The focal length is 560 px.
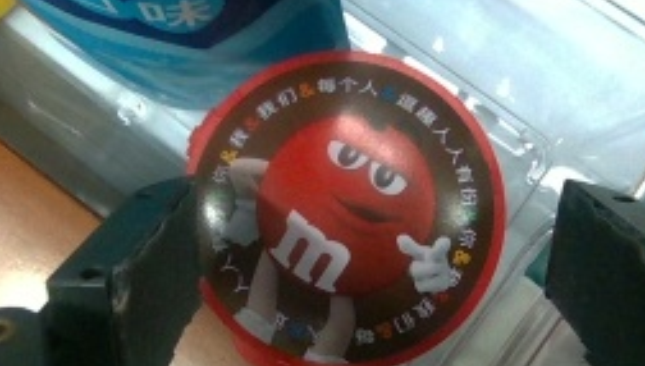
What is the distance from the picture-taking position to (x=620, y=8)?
0.197 meters

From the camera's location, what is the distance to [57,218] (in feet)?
0.422

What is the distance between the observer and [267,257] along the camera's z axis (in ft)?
0.292

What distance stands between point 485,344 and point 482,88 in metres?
0.086

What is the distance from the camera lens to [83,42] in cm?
12.9

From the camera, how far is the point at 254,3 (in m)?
0.096

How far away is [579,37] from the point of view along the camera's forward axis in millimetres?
196

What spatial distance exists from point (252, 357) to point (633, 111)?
0.155m

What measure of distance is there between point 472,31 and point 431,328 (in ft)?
0.429

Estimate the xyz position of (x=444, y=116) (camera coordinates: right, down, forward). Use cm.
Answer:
(2.2, -1.2, 10.1)

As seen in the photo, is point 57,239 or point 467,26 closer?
point 57,239

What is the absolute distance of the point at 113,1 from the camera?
89 millimetres

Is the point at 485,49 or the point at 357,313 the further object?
the point at 485,49

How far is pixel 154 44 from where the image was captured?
10.7 cm

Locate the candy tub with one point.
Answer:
[354, 213]

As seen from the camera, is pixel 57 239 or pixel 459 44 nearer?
pixel 57 239

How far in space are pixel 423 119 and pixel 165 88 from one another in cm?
7.9

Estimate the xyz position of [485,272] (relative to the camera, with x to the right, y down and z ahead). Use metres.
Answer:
(0.029, 0.016, 0.099)
